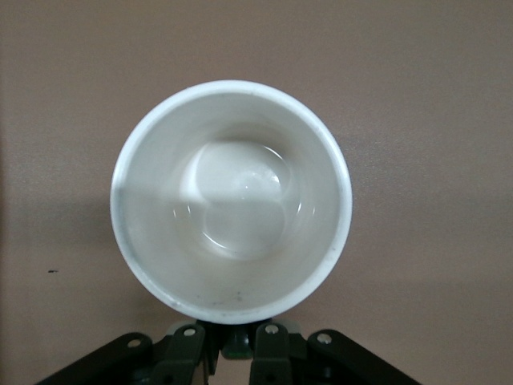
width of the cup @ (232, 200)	9.6 centimeters.
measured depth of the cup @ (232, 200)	18.6 centimeters.
